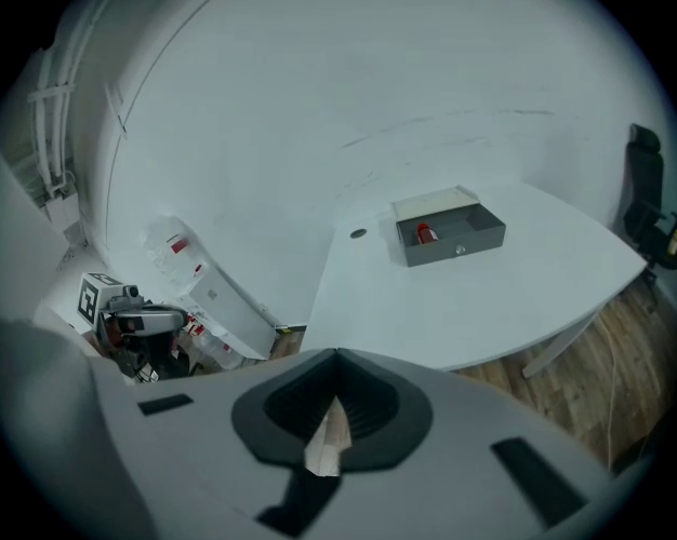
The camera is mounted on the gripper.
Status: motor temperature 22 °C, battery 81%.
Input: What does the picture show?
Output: A fisheye view from a gripper shows a white table with an open grey box holding a red item, with a white wall behind and some equipment off to the left.
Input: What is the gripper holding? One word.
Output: Nothing
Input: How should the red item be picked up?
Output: Reach in from above and grip it gently, keeping clear of the container's sides.
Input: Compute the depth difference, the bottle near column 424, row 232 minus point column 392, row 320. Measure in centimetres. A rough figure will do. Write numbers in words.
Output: nine centimetres
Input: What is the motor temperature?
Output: 22 °C
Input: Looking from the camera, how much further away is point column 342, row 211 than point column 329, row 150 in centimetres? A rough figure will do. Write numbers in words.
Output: fourteen centimetres
